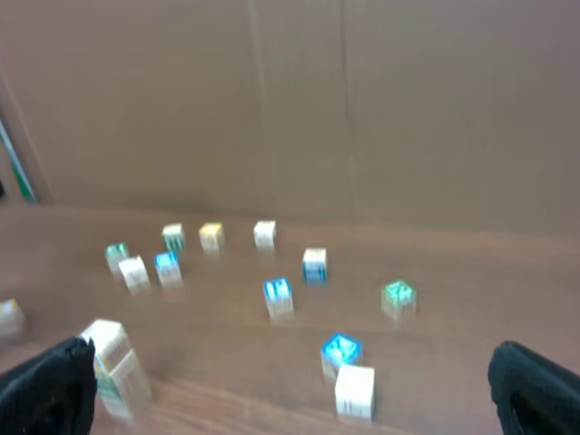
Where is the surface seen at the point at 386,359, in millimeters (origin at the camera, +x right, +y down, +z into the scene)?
(97, 143, 391)

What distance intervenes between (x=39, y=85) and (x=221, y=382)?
0.772 metres

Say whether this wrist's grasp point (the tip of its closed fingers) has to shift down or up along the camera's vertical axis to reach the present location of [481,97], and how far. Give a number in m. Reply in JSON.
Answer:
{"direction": "up", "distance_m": 0.198}

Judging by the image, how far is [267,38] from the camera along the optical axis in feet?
1.950

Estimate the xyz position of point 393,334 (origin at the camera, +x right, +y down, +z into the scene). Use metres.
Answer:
(0.112, 0.126, 0.421)

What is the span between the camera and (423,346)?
400 millimetres

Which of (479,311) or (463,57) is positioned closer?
(479,311)

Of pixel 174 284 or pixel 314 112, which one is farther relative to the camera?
pixel 314 112

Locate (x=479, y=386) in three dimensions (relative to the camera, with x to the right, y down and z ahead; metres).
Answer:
(0.172, 0.153, 0.348)

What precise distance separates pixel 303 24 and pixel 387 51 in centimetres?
12.8

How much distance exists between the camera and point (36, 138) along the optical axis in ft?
2.978

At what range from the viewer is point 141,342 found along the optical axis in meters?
0.460

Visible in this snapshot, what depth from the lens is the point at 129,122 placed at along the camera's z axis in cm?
77.5

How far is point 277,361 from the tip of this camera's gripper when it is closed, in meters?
0.333

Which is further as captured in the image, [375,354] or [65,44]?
[65,44]

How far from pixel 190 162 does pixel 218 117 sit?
0.116 meters

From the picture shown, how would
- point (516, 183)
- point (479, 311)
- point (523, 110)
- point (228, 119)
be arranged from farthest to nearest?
point (228, 119) > point (516, 183) > point (523, 110) > point (479, 311)

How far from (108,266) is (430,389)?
510mm

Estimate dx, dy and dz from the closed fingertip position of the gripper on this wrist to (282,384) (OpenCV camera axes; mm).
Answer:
(-10, 128, 285)

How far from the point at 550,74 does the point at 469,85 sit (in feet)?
0.313

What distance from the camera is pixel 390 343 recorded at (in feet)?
1.341

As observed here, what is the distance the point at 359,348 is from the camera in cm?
36.8

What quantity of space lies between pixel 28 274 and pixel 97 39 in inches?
16.94

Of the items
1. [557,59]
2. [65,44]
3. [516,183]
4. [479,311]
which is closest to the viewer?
[479,311]

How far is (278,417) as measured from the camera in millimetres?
347

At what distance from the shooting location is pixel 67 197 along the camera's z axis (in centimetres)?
95.2

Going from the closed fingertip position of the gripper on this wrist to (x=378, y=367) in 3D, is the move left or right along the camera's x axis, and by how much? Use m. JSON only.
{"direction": "right", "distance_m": 0.085}
